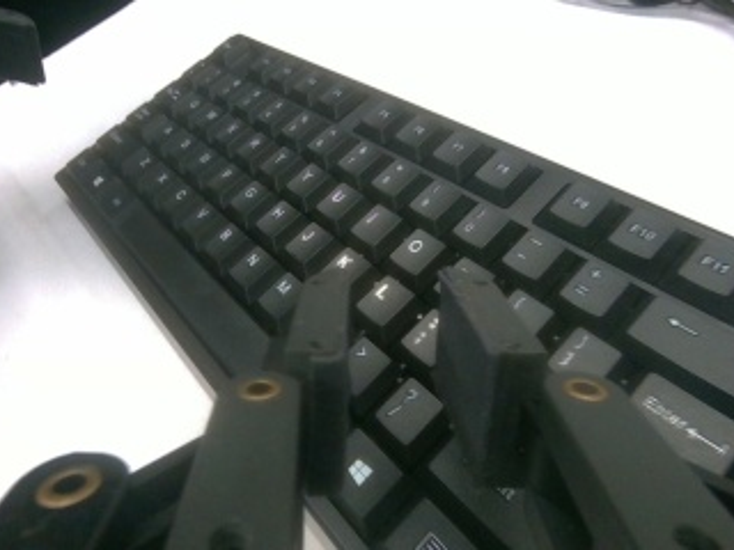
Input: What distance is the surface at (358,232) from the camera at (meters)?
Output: Estimated at 0.166 meters.
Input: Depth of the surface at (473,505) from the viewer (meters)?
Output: Its depth is about 0.113 meters.
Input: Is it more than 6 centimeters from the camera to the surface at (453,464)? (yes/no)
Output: Yes.
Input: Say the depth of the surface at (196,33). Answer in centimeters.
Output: Approximately 33.5 centimeters.
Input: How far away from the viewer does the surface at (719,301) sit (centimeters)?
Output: About 12.4 centimeters.
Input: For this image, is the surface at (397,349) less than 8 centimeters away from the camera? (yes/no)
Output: No.
